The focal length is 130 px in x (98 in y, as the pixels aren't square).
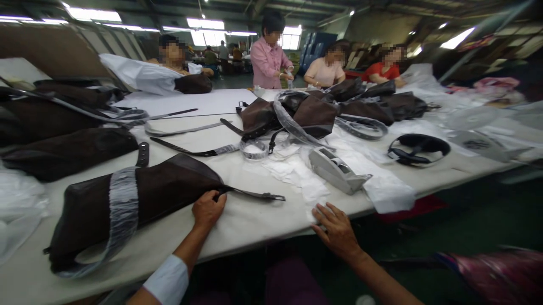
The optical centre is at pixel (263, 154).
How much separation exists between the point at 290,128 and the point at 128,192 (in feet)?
1.850

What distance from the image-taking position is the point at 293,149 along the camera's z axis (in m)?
0.595

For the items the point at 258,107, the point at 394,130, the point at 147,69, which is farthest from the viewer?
the point at 147,69

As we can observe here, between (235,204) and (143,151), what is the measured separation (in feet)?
1.784

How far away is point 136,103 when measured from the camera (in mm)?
1070

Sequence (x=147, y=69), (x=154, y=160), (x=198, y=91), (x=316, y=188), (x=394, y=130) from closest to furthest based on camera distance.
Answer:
(x=316, y=188) → (x=154, y=160) → (x=394, y=130) → (x=147, y=69) → (x=198, y=91)

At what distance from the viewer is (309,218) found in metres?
0.373

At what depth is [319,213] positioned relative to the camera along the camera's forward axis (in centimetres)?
37.7

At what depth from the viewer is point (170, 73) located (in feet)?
3.411

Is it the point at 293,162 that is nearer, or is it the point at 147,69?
the point at 293,162

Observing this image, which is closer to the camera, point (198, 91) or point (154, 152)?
point (154, 152)

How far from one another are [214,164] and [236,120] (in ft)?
1.557

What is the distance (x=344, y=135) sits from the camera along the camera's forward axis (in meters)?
0.747

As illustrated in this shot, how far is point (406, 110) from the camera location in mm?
846

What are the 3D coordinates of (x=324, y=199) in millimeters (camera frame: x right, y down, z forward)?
(191, 189, 417)

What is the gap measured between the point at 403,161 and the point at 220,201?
2.504 feet

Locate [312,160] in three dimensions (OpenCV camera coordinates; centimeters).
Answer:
(18.4, 3.1, 50.2)

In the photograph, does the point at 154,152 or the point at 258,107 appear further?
the point at 258,107

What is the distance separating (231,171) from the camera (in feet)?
1.630

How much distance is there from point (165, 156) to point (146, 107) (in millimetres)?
916

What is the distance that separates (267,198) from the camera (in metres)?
0.415

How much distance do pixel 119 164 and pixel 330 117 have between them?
37.17 inches

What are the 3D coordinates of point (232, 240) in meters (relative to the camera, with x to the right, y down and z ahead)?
(-0.077, 0.277, 0.322)
